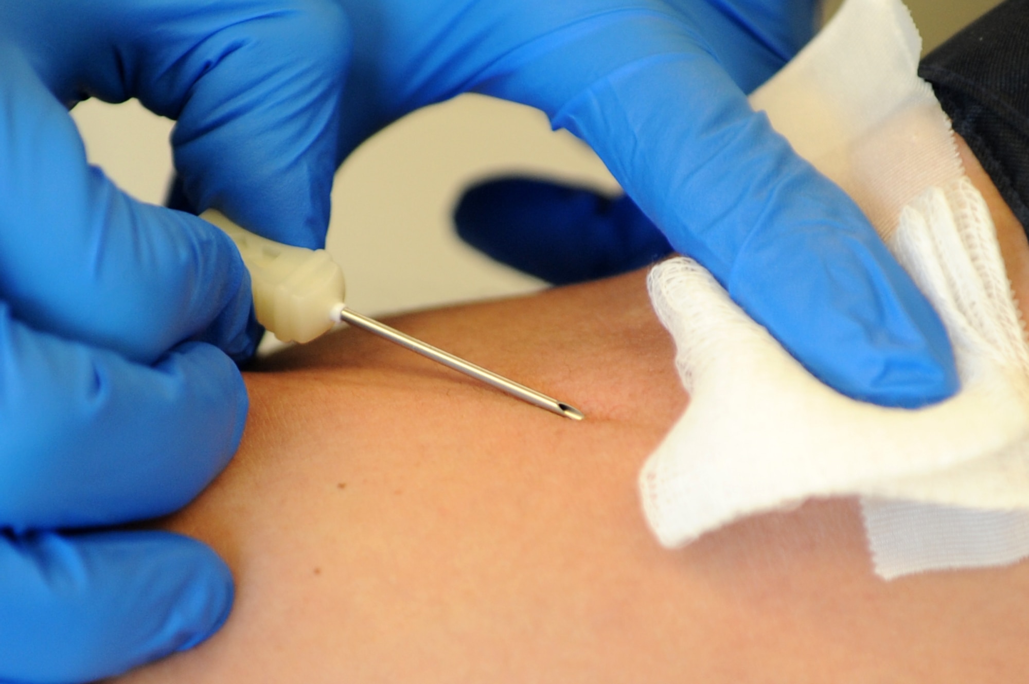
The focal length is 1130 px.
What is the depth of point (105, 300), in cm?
11.3
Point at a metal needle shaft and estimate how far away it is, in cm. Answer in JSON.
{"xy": [459, 364], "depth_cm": 13.6}
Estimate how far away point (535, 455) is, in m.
0.126
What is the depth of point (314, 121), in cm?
15.3
